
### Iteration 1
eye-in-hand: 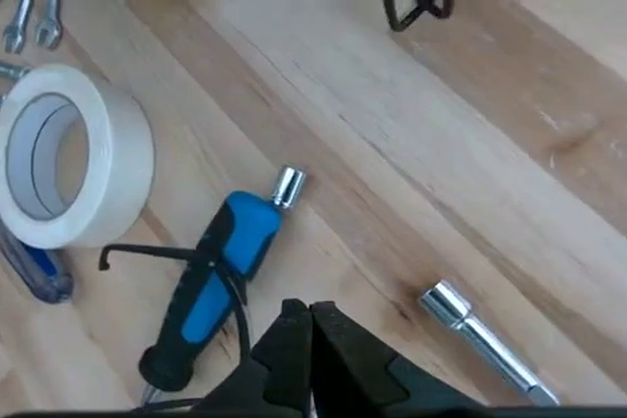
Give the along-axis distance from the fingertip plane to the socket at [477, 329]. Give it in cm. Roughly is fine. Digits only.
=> 7

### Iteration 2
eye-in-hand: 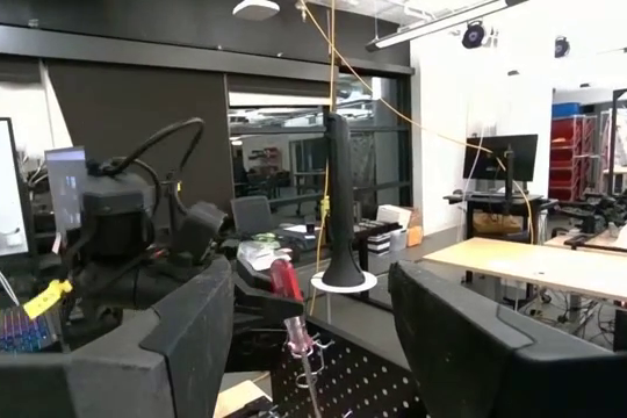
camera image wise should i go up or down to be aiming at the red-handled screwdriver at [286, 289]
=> down

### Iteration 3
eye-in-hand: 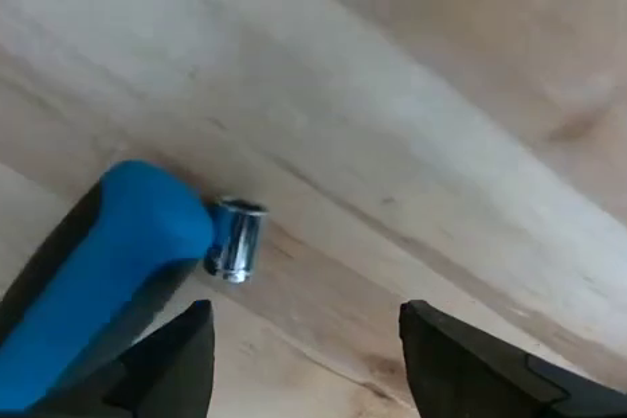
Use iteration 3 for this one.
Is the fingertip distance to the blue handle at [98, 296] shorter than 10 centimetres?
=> Yes.
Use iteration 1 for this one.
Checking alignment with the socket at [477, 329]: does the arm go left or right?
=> right
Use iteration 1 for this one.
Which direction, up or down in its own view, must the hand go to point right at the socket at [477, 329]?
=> down
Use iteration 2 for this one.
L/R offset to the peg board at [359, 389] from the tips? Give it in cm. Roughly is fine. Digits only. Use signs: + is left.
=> -8
